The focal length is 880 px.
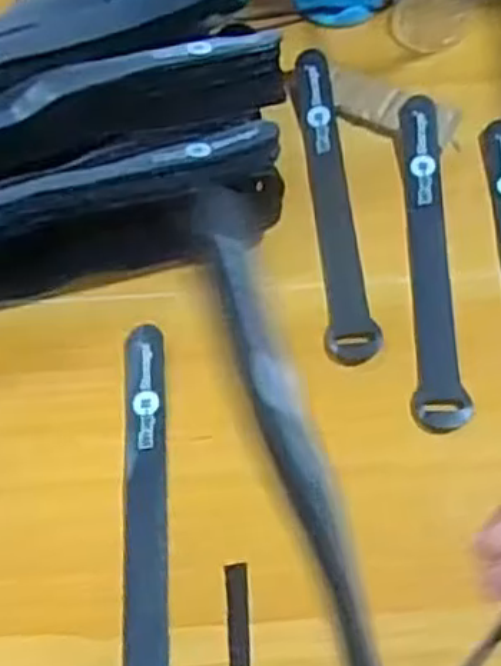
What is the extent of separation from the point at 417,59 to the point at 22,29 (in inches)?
9.98

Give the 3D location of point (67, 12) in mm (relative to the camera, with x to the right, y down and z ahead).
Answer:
(-95, -165, 478)

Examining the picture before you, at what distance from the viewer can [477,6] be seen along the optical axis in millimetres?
598

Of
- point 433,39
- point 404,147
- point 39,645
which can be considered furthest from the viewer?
point 433,39

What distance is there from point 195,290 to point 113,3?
15.4 centimetres

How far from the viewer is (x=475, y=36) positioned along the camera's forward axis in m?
0.59

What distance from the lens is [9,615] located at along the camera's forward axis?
382 millimetres

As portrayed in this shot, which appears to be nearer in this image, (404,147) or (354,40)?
(404,147)

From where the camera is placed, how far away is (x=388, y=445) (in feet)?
1.40

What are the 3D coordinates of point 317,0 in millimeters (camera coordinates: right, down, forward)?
(43, -215, 605)

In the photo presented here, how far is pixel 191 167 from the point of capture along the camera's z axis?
47.3 centimetres

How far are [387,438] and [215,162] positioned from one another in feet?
0.56

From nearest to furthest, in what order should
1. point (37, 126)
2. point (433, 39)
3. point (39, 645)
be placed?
point (39, 645) < point (37, 126) < point (433, 39)

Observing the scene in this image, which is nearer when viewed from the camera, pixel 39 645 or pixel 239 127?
pixel 39 645

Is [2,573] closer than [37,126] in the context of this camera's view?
Yes

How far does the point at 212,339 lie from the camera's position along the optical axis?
0.46 metres

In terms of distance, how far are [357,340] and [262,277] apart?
65mm

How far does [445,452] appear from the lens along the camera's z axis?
422 mm

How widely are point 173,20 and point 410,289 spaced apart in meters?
0.19

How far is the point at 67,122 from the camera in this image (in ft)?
1.55

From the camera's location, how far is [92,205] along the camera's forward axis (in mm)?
456

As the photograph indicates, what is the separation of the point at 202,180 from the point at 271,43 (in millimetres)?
82

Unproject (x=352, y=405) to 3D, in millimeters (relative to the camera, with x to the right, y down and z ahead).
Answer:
(51, 36, 440)
